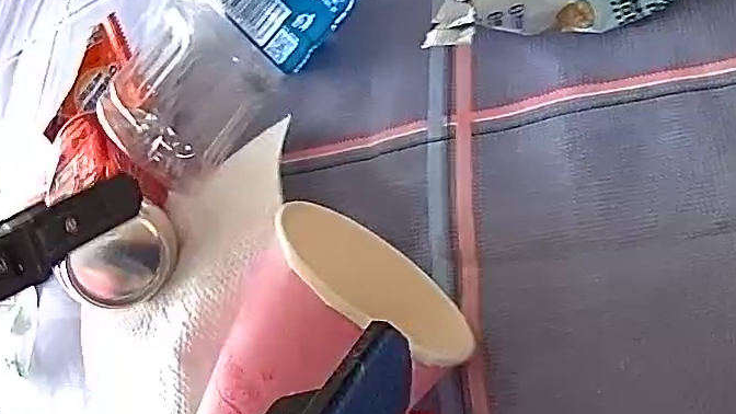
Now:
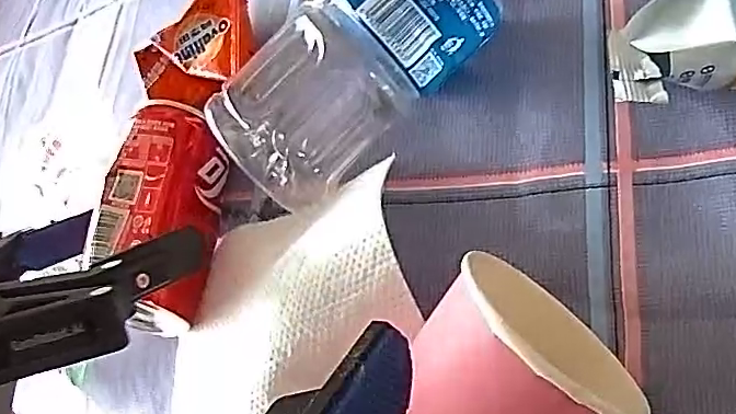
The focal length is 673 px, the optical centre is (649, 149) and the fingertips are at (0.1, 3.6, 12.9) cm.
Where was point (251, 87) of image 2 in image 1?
[131, 80]
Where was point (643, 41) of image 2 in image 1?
out of view
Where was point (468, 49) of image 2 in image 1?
[322, 25]
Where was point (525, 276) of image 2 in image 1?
[362, 228]
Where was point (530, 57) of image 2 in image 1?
[385, 28]
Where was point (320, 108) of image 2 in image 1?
[193, 94]
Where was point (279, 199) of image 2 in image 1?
[166, 182]
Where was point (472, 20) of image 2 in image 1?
out of view
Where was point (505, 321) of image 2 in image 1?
[306, 262]
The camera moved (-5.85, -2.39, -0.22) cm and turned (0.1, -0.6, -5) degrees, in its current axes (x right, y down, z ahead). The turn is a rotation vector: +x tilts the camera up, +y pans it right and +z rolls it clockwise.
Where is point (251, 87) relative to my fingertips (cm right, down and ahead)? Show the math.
In image 1: (131, 80)
Lens distortion: too large to triangulate
Estimated depth: about 22.8 cm
Right of the camera: about -15.5 cm
Down from the camera: about -2.4 cm
Offset = (right, down, depth) - fingertips = (-15.5, -2.4, 22.8) - (0.1, 3.6, 12.9) = (-15.6, -6.0, 9.9) cm
Between the fingers? no
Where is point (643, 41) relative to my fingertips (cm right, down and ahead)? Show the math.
In image 1: out of view, so can't triangulate
Estimated depth: about 23.4 cm
Right of the camera = (x - centre x) * depth / focal length = (643 - 649) * 23.4 / 673 = -0.2 cm
Down from the camera = (y - centre y) * depth / focal length = (41 - 149) * 23.4 / 673 = -3.8 cm
Offset = (right, down, depth) - fingertips = (-0.2, -3.8, 23.4) - (0.1, 3.6, 12.9) = (-0.3, -7.4, 10.5) cm
Between the fingers? no
